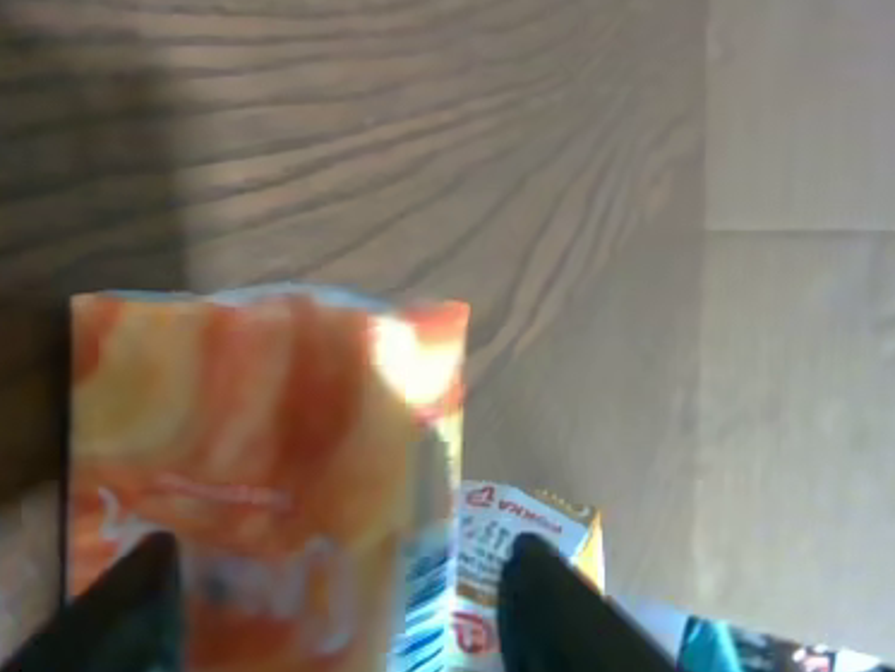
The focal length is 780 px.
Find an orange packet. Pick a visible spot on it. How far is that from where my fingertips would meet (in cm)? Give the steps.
Where the fingertips would meet: pixel (327, 574), depth ≈ 9.5 cm
Orange packet: pixel (267, 409), depth ≈ 8.8 cm
Ahead = object depth − fingertip depth = 8.8 − 9.5 = -0.7 cm
Right of the fingertips ≈ -0.7 cm
Down from the fingertips ≈ -2.1 cm
Distance = √(ahead² + right² + down²) = √((-0.7)² + (-0.7)² + (-2.1)²) = 2.3 cm
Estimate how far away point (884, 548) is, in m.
0.664
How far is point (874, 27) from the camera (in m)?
0.577
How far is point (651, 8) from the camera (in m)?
0.441
